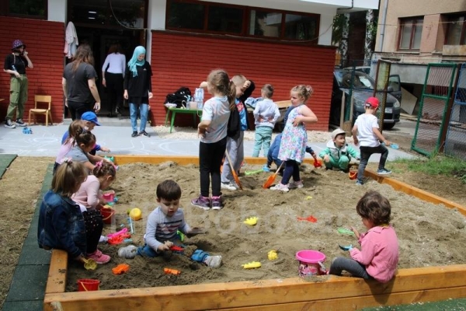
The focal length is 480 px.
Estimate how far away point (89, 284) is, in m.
3.393
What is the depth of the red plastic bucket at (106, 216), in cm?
499.2
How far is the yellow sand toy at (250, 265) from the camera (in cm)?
411.7
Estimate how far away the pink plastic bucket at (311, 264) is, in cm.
380.5
